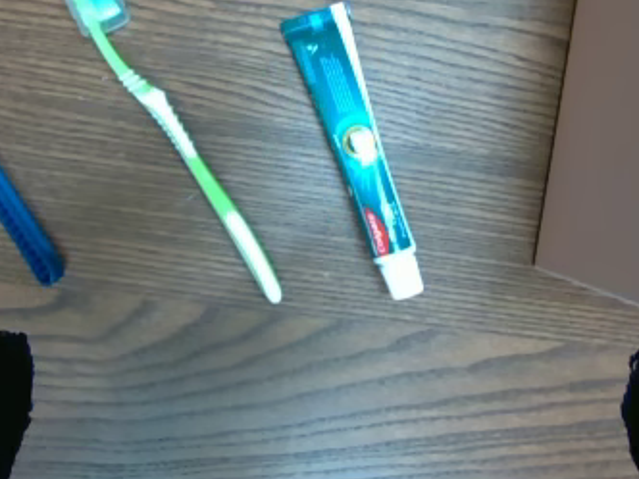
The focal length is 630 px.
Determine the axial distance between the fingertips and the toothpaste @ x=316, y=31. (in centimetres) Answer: Approximately 22.8 cm
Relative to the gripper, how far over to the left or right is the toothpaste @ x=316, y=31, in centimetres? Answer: Left 0.4 cm
